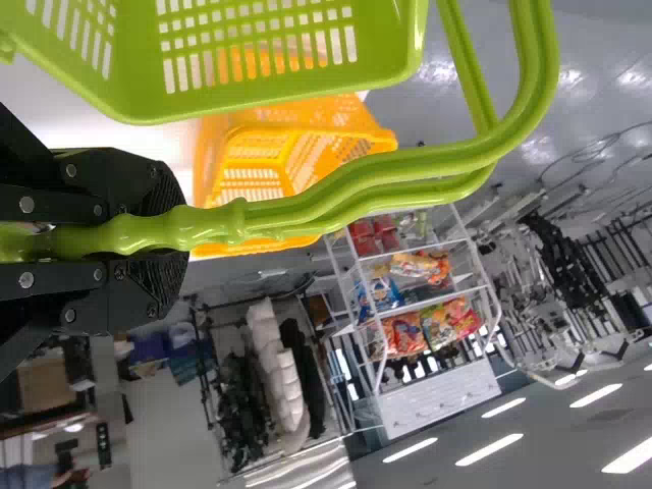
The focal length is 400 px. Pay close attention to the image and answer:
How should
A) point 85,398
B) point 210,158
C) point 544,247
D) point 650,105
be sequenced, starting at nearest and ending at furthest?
point 210,158, point 85,398, point 650,105, point 544,247

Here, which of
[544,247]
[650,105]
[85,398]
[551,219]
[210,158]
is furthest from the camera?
[551,219]

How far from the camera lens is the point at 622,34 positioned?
6.727 ft

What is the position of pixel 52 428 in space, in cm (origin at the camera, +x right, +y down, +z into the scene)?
(-117.1, 80.7, 170.1)

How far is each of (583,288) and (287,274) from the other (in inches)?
116.39

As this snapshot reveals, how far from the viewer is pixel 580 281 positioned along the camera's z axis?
4000 mm

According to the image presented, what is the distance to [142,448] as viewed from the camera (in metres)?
4.49

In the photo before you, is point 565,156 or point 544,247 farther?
point 544,247

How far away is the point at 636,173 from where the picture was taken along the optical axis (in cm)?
450.9

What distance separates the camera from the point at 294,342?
3798mm

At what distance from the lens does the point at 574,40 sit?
197.2cm

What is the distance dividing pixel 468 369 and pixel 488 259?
2898 mm

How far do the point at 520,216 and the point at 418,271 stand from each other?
276.3 centimetres

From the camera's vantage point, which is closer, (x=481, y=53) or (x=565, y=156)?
(x=481, y=53)

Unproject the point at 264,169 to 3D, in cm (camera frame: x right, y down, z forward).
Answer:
(-13.1, -15.3, 86.4)

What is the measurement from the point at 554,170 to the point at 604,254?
4.20 metres

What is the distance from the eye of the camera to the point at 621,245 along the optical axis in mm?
6621

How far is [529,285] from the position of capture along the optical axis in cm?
363.3

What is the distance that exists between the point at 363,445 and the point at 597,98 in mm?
7514

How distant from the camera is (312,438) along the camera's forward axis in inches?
141.82

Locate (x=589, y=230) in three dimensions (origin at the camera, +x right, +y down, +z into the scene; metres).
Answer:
(4.437, -0.168, 6.661)

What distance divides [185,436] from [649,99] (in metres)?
5.46

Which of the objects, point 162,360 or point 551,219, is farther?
point 551,219
